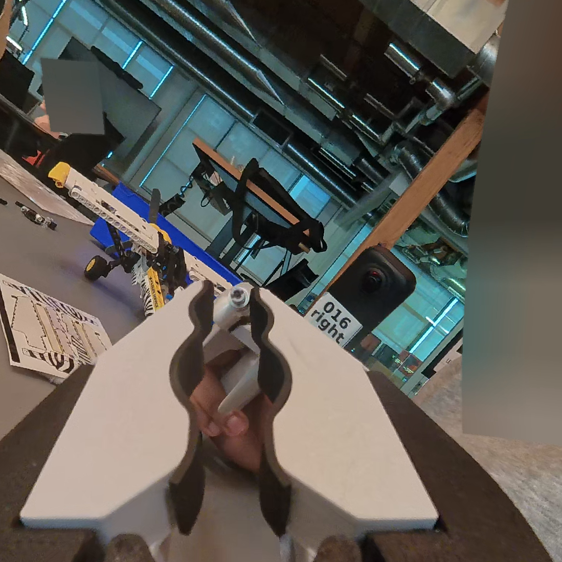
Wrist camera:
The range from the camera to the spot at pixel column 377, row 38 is 398.3 cm.
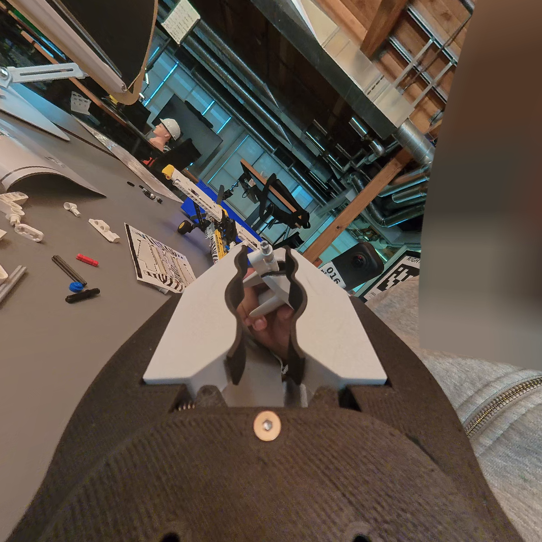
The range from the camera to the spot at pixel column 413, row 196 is 287.4 cm.
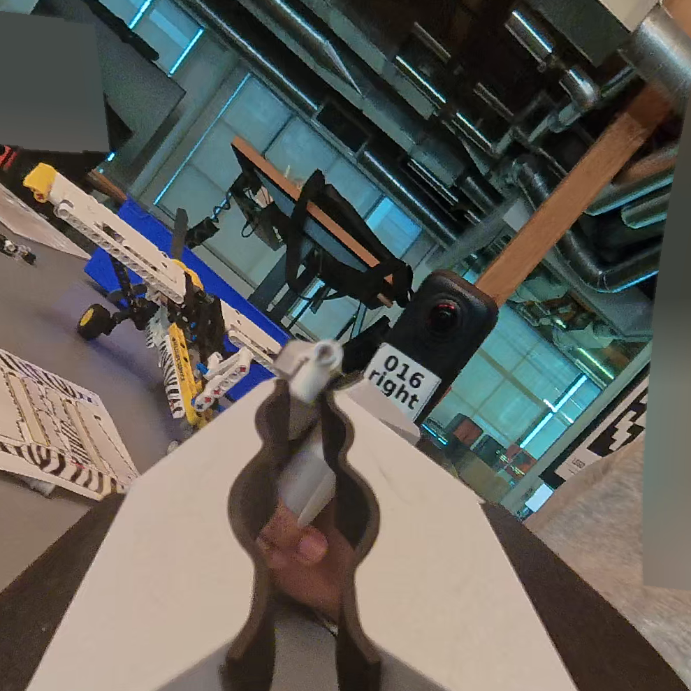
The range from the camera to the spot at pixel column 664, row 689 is 6.2 cm.
